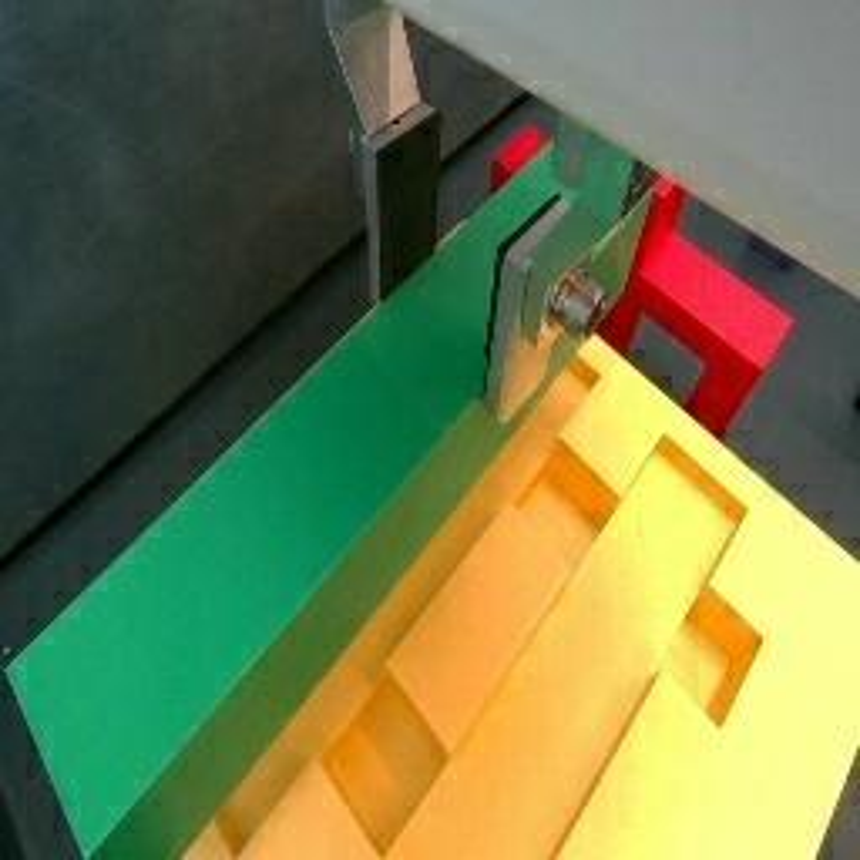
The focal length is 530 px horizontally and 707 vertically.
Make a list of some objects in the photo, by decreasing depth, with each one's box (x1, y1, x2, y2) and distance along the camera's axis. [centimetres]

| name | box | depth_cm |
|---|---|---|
| red plastic block | [490, 128, 548, 195] | 28.5 |
| red plastic block | [601, 178, 793, 437] | 23.4 |

